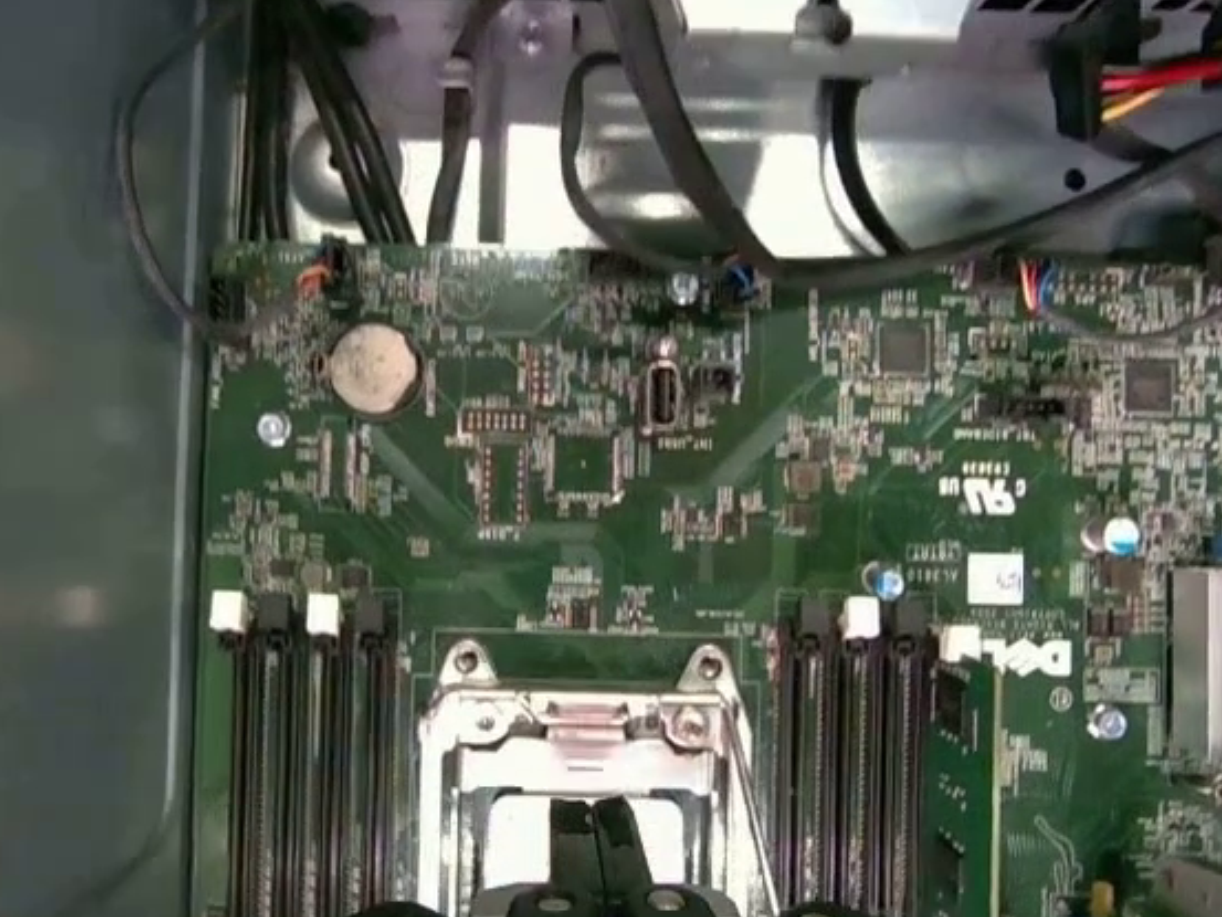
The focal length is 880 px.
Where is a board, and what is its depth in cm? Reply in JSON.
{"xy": [498, 471], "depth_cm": 20.3}
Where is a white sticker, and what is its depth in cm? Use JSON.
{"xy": [995, 573], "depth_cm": 20.2}
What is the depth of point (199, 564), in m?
0.20
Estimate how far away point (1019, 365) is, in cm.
20.3
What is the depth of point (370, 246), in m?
0.20
